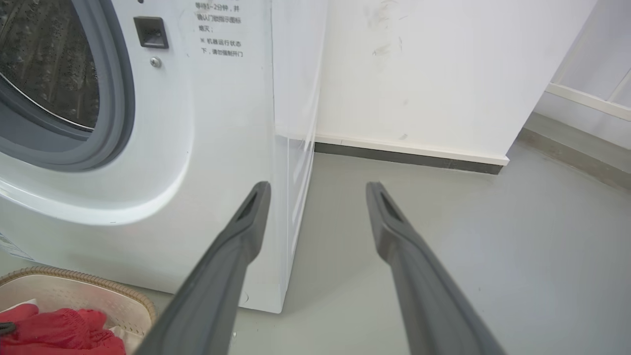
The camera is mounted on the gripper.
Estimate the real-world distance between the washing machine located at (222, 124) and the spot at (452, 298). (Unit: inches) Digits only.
7.9
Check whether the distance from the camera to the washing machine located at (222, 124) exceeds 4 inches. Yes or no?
yes
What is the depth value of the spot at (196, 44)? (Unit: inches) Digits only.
6.7
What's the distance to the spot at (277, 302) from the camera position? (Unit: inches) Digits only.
17.1
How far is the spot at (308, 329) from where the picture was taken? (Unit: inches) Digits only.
18.3
